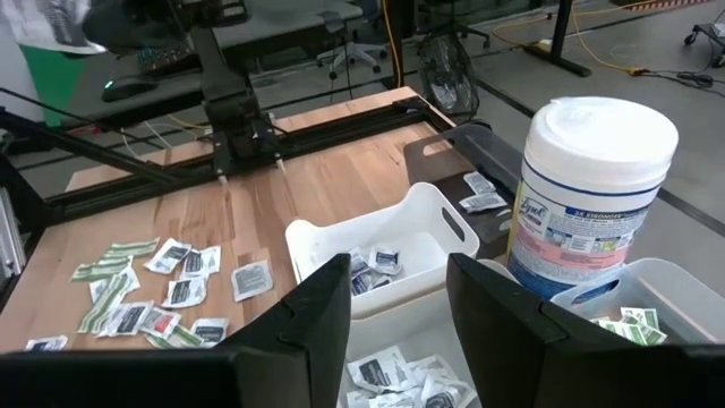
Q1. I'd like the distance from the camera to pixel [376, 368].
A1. About 14.3 in.

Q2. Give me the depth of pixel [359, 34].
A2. About 137.8 in.

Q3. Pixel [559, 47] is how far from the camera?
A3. About 114.5 in.

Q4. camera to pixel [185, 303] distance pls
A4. About 18.3 in.

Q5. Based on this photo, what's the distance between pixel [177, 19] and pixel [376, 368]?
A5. About 14.5 in.

